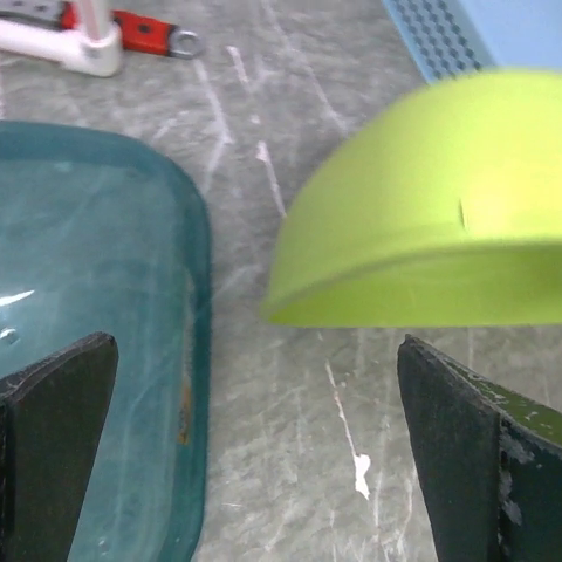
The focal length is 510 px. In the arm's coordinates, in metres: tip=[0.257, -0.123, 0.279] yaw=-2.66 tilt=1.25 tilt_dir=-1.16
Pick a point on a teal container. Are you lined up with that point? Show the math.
Teal container: pixel (16, 269)
Spot straight below the gripper: (195, 421)
Offset right in the picture: about -0.151 m
Offset up in the picture: about 0.113 m
Picture right, in the arm's axes = (cos(yaw), sin(yaw)) = (cos(-2.66), sin(-2.66)) = (-0.886, -0.463)
Picture up, in the arm's axes = (-sin(yaw), cos(yaw)) = (0.463, -0.886)
Move = offset right * picture right + offset up * picture up = -0.151 * (-0.886, -0.463) + 0.113 * (0.463, -0.886) = (0.186, -0.030) m
New position = tip + move = (0.257, -0.123) + (0.186, -0.030) = (0.443, -0.153) m
Distance to move = sqrt(0.186^2 + (-0.030)^2) = 0.188 m
Lined up (within 0.02 m)? 0.188 >= 0.02, so no
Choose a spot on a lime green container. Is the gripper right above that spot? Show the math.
Lime green container: pixel (530, 199)
Spot straight below the gripper: (195, 421)
Offset right in the picture: about 0.089 m
Offset up in the picture: about 0.051 m
Picture right, in the arm's axes = (cos(yaw), sin(yaw)) = (cos(-2.66), sin(-2.66)) = (-0.886, -0.463)
Picture up, in the arm's axes = (-sin(yaw), cos(yaw)) = (0.463, -0.886)
Move = offset right * picture right + offset up * picture up = 0.089 * (-0.886, -0.463) + 0.051 * (0.463, -0.886) = (-0.055, -0.086) m
New position = tip + move = (0.257, -0.123) + (-0.055, -0.086) = (0.202, -0.209) m
Distance to move = sqrt((-0.055)^2 + (-0.086)^2) = 0.102 m
Lined up (within 0.02 m)? 0.102 >= 0.02, so no
